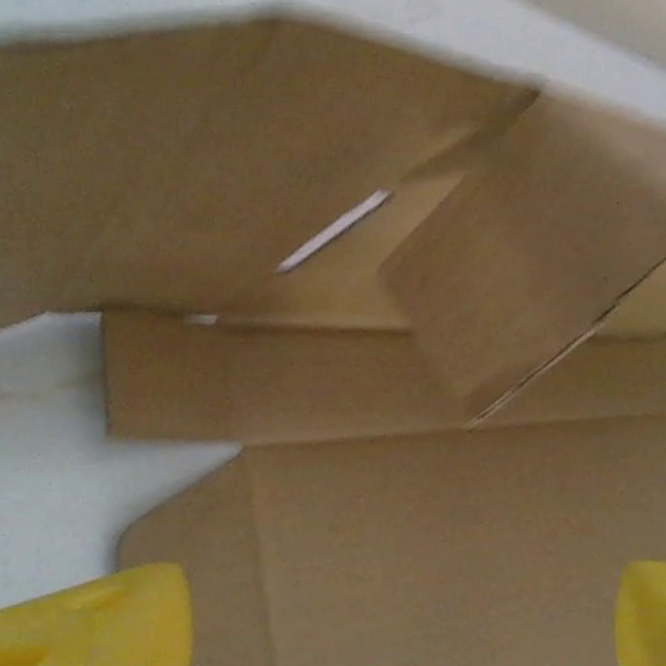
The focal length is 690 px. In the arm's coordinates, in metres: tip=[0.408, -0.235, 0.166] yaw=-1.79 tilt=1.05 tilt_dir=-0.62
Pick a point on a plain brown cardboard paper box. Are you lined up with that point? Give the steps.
Plain brown cardboard paper box: pixel (142, 167)
Going straight down, the gripper lands at: (124, 650)
Error right in the picture: about -0.040 m (as if seen from straight overhead; perspective puts the point's pixel right of the landing spot)
Error up in the picture: about 0.077 m
Picture right, in the arm's axes = (cos(yaw), sin(yaw)) = (cos(-1.79), sin(-1.79)) = (-0.217, -0.976)
Picture up, in the arm's axes = (-sin(yaw), cos(yaw)) = (0.976, -0.217)
Move = error right * picture right + error up * picture up = -0.040 * (-0.217, -0.976) + 0.077 * (0.976, -0.217) = (0.084, 0.022) m
New position = tip + move = (0.408, -0.235) + (0.084, 0.022) = (0.492, -0.213) m
Distance to move = sqrt(0.084^2 + 0.022^2) = 0.087 m
Lined up (within 0.02 m)? 0.087 >= 0.02, so no
